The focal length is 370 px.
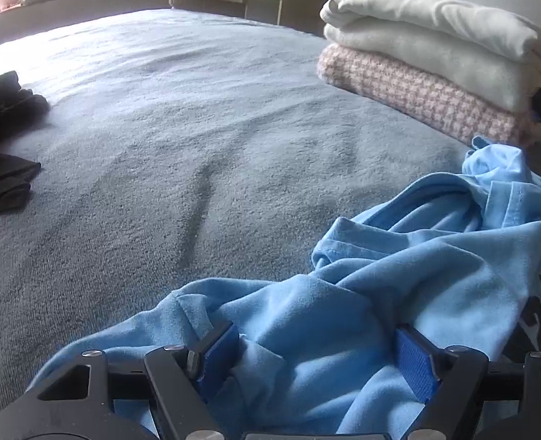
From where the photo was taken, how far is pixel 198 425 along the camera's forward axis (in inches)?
2.58

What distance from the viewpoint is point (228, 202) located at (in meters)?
0.251

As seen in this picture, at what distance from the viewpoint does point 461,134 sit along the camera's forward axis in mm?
363

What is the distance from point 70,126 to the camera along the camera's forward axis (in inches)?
14.41

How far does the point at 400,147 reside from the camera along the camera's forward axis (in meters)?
0.334

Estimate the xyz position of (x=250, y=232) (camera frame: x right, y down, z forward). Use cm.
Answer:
(-1.2, 0.7, 22.5)

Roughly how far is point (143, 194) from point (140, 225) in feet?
0.117

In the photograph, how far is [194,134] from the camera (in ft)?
1.105

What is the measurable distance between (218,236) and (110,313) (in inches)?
3.11

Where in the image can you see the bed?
(214,153)

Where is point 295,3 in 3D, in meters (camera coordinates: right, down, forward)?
(0.088, -1.044, 1.601)

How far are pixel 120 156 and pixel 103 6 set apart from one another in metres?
2.010

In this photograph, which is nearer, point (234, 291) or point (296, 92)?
point (234, 291)

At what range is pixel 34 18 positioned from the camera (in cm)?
153.1

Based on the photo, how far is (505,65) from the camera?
0.960 ft

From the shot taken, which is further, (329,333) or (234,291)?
(234,291)

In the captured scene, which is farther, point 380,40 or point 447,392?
point 380,40

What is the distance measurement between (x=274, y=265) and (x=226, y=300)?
52mm
